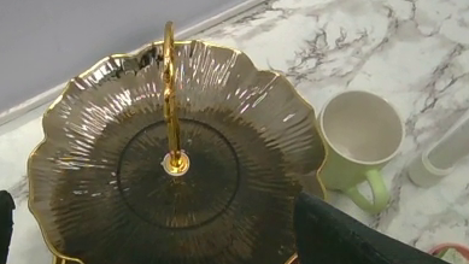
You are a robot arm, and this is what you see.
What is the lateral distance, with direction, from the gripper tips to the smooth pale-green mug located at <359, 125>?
Right 203 mm.

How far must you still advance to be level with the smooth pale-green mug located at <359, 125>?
About 250 mm.

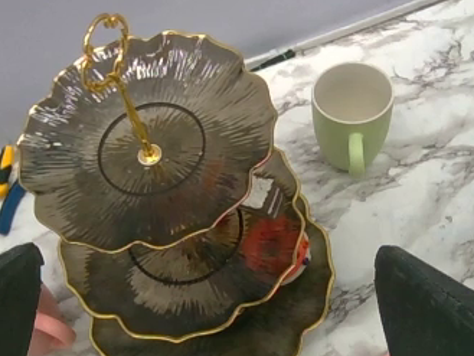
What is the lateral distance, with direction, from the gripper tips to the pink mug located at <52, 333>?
Left 148 mm.

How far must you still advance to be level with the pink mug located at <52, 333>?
About 133 mm.

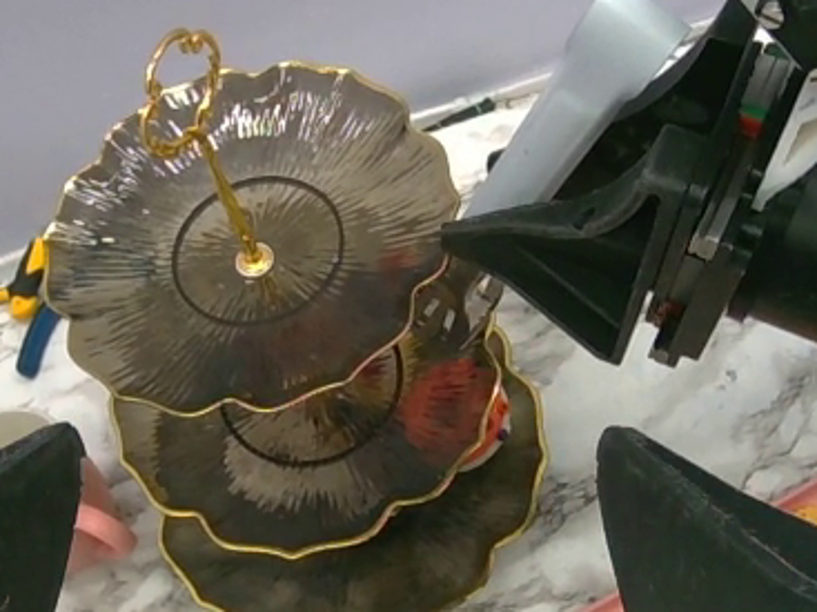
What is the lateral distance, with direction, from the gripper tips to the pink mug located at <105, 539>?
Left 143 mm.

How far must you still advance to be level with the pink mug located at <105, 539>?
About 141 mm.

